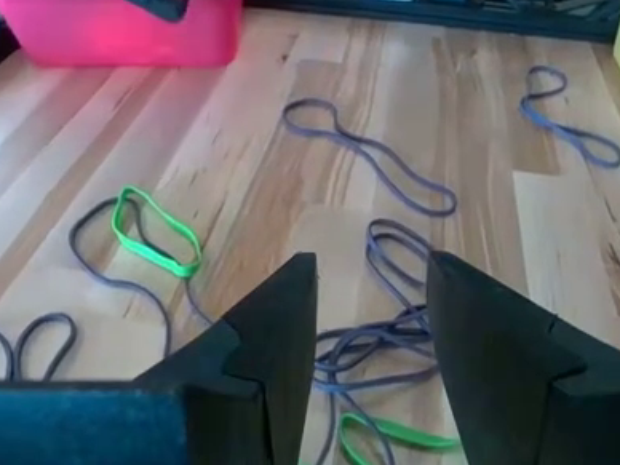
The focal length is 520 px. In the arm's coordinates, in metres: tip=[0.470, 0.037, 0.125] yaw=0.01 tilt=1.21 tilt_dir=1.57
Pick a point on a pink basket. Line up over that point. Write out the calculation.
Pink basket: at (77, 26)
Where the gripper would land: below the image
Gap right in the image: about -0.202 m
Gap up in the image: about 0.304 m
Image right, in the arm's axes = (cos(yaw), sin(yaw)) = (cos(0.01), sin(0.01)) = (1.000, 0.010)
Image up, in the arm's axes = (-sin(yaw), cos(yaw)) = (-0.010, 1.000)
Move = gap right * image right + gap up * image up = -0.202 * (1.000, 0.010) + 0.304 * (-0.010, 1.000) = (-0.205, 0.302) m
New position = tip + move = (0.470, 0.037) + (-0.205, 0.302) = (0.265, 0.339) m
Distance to move = sqrt((-0.205)^2 + 0.302^2) = 0.365 m
Lined up to begin with (within 0.02 m)? 0.365 >= 0.02, so no
